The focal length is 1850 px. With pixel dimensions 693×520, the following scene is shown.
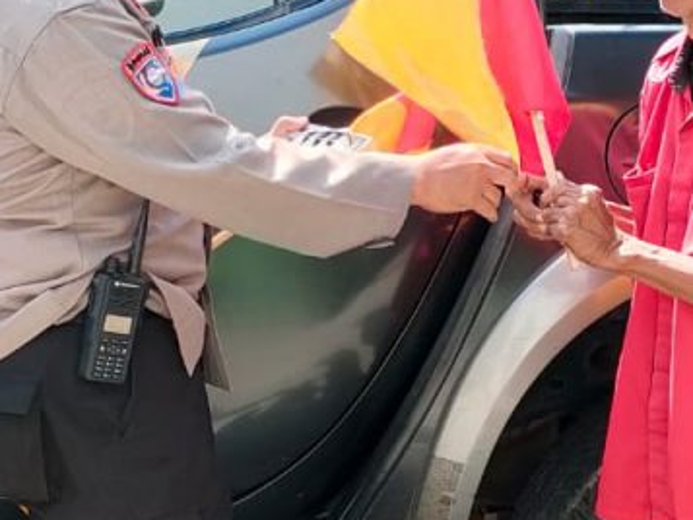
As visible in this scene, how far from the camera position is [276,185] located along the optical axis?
92.0 inches

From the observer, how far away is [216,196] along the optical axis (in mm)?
2324

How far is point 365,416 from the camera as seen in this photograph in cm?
293

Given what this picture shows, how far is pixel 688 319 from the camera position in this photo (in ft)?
8.10

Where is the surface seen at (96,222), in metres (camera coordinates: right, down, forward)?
(-0.32, -0.05, 2.39)

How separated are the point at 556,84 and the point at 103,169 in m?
0.71

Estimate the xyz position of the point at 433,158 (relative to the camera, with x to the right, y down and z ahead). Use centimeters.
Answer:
(11, -13, 241)

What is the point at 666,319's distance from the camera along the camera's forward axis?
2.54 metres

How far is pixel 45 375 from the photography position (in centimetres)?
238

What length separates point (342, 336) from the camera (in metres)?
2.86

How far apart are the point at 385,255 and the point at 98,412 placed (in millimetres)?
635

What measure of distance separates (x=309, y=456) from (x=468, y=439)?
0.90 feet

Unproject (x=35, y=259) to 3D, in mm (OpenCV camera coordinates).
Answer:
(-395, -2, 2379)

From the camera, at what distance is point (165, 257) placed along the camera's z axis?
2.46m

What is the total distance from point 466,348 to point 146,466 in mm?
615

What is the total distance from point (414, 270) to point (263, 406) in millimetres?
314

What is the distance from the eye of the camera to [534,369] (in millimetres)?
2799

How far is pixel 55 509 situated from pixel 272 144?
56cm
